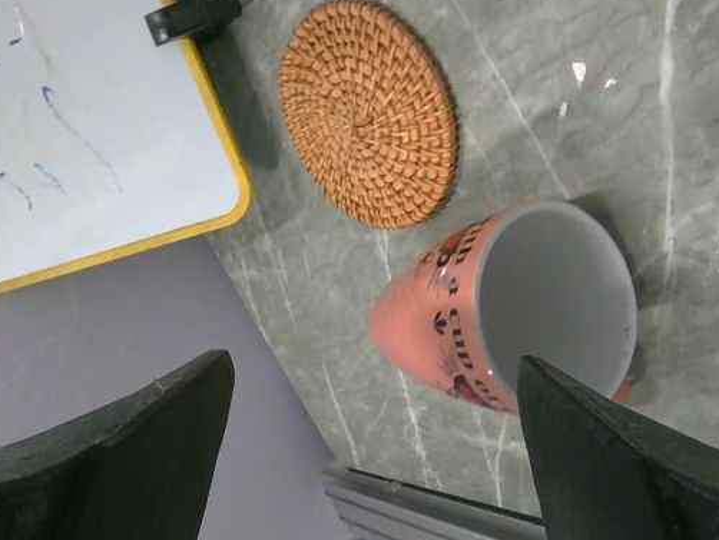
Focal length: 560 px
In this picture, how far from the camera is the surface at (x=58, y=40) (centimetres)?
From the viewpoint of this photo, the surface at (x=58, y=40) is 27.6 cm away.
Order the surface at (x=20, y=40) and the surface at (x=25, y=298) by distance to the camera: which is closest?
Depth-wise, of the surface at (x=20, y=40) and the surface at (x=25, y=298), the nearer is the surface at (x=20, y=40).
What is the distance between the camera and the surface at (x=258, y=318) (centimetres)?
Looking through the camera, the surface at (x=258, y=318) is about 42.8 cm away.
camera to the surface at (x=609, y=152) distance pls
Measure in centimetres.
The surface at (x=609, y=152) lies at roughly 17.7 cm from the camera.
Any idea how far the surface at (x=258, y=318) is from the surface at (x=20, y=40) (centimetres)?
The straight-line distance between the surface at (x=258, y=318) and the surface at (x=20, y=40) is 22.7 cm.
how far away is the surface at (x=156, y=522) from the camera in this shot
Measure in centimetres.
Along the camera's viewing axis, the surface at (x=156, y=522) is 9.7 cm out.
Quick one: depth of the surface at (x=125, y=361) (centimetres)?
The surface at (x=125, y=361) is at a depth of 40.9 cm.
